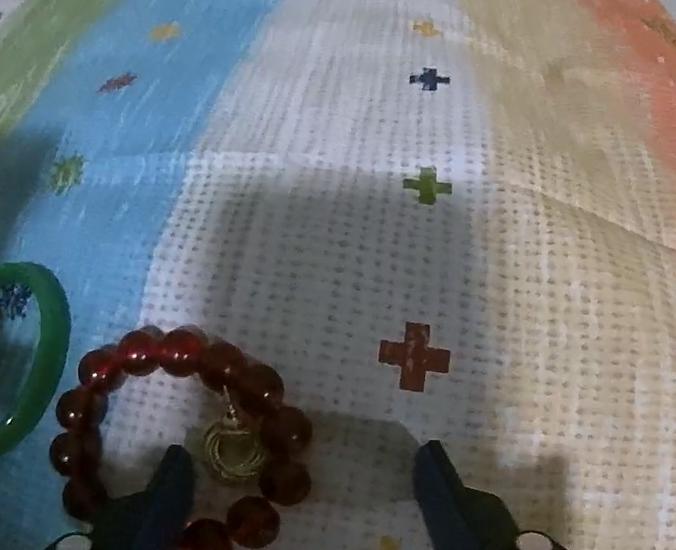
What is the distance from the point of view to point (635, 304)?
0.134m

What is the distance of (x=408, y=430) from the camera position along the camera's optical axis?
0.376ft

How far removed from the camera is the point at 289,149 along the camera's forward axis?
0.164 m

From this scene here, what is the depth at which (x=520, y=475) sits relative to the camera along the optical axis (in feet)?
0.354

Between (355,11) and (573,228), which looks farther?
(355,11)

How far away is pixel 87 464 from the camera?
0.108m

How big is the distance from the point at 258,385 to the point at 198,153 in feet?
0.308

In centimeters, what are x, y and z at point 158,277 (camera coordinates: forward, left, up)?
(13.9, 5.6, 0.0)

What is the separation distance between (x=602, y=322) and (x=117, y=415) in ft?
0.488

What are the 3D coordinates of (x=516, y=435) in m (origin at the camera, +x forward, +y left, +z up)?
(0.113, -0.049, -0.042)

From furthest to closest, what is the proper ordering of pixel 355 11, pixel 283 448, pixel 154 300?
1. pixel 355 11
2. pixel 154 300
3. pixel 283 448

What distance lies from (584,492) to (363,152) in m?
0.130

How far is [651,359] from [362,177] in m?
0.113

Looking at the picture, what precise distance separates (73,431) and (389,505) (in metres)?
0.089

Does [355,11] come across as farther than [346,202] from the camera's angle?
Yes

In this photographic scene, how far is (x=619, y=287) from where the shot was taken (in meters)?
0.137

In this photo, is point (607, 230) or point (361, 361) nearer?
point (361, 361)

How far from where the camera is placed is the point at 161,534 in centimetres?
7.9

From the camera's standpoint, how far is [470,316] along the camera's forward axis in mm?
131

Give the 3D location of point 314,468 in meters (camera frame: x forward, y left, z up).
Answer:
(0.110, 0.006, -0.048)

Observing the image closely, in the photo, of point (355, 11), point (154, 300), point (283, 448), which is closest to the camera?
point (283, 448)

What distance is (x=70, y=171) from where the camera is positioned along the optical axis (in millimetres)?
167
